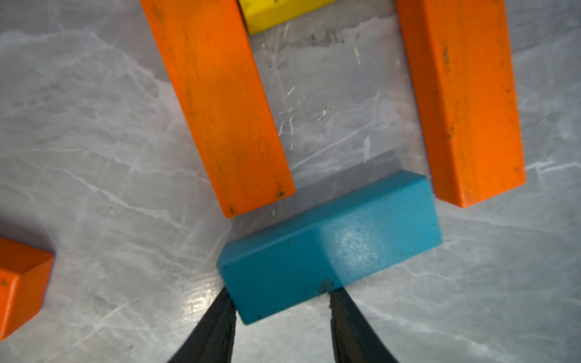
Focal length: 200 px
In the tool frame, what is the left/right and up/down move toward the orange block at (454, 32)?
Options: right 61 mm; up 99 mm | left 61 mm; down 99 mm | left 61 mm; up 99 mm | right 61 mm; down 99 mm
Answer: right 61 mm; up 99 mm
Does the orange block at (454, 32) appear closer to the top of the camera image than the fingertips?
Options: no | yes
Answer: yes
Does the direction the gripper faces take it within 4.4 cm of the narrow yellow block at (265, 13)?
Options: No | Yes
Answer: No
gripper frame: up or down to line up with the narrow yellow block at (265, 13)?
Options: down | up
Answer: up
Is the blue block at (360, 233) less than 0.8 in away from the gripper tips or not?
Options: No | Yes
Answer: No
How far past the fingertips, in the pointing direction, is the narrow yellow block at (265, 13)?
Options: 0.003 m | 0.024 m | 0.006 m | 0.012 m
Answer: 0.024 m
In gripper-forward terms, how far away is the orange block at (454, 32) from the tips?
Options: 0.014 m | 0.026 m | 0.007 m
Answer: 0.026 m
